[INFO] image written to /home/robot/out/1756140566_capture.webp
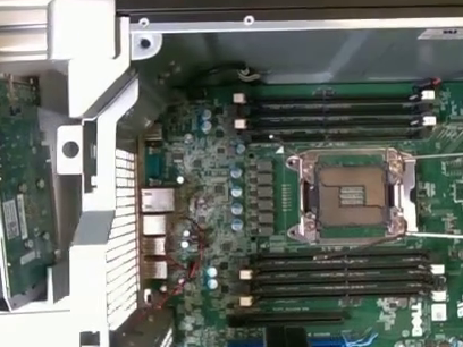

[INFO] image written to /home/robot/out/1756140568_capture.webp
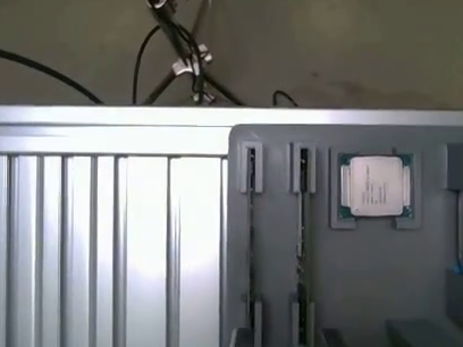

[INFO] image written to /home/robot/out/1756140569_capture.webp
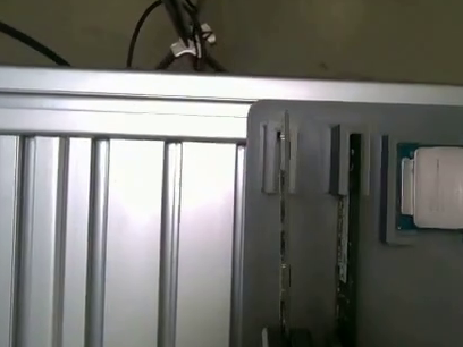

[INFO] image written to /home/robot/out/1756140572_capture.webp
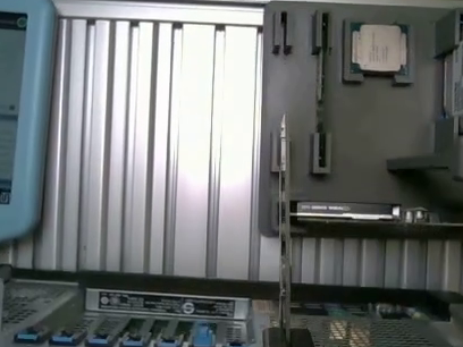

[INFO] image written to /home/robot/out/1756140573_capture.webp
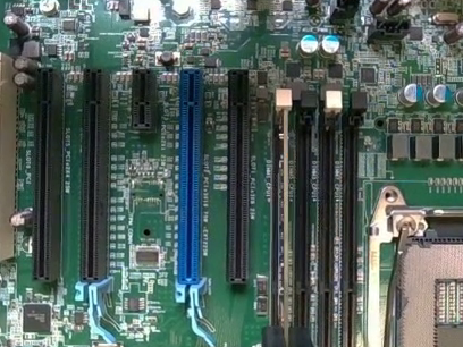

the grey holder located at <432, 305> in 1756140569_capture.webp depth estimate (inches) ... 9.3
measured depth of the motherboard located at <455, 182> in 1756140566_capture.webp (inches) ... 13.9
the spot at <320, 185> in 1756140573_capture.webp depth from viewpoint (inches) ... 7.7
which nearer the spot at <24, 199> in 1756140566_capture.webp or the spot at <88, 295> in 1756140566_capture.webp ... spot at <88, 295> in 1756140566_capture.webp
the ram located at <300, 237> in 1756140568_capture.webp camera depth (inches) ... 12.4
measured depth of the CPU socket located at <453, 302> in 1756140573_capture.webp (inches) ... 7.6
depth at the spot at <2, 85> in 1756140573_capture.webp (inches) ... 7.3
